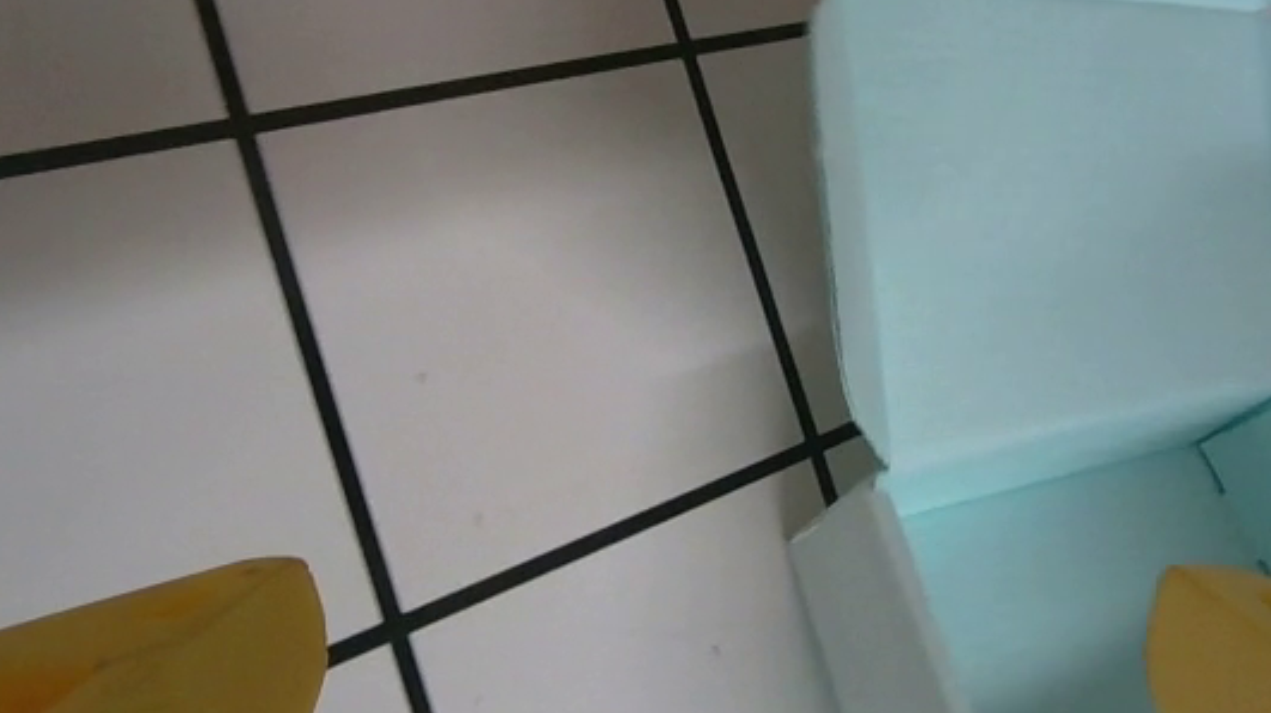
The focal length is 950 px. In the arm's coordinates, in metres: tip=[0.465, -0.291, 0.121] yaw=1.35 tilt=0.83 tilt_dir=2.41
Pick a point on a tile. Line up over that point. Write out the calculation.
Tile: pixel (142, 427)
Where the gripper would land: (469, 549)
Offset right in the picture: about -0.059 m
Offset up in the picture: about 0.022 m
Picture right, in the arm's axes = (cos(yaw), sin(yaw)) = (cos(1.35), sin(1.35)) = (0.219, 0.976)
Picture up, in the arm's axes = (-sin(yaw), cos(yaw)) = (-0.976, 0.219)
Move = offset right * picture right + offset up * picture up = -0.059 * (0.219, 0.976) + 0.022 * (-0.976, 0.219) = (-0.034, -0.053) m
New position = tip + move = (0.465, -0.291) + (-0.034, -0.053) = (0.431, -0.344) m
Distance to move = sqrt((-0.034)^2 + (-0.053)^2) = 0.063 m
Lined up to begin with (within 0.02 m)? 0.063 >= 0.02, so no
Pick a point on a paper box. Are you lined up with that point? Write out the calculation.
Paper box: pixel (1121, 197)
Where the gripper would land: (469, 549)
Offset right in the picture: about 0.137 m
Offset up in the picture: about 0.080 m
Picture right, in the arm's axes = (cos(yaw), sin(yaw)) = (cos(1.35), sin(1.35)) = (0.219, 0.976)
Picture up, in the arm's axes = (-sin(yaw), cos(yaw)) = (-0.976, 0.219)
Move = offset right * picture right + offset up * picture up = 0.137 * (0.219, 0.976) + 0.080 * (-0.976, 0.219) = (-0.048, 0.151) m
New position = tip + move = (0.465, -0.291) + (-0.048, 0.151) = (0.417, -0.140) m
Distance to move = sqrt((-0.048)^2 + 0.151^2) = 0.158 m
Lined up (within 0.02 m)? 0.158 >= 0.02, so no
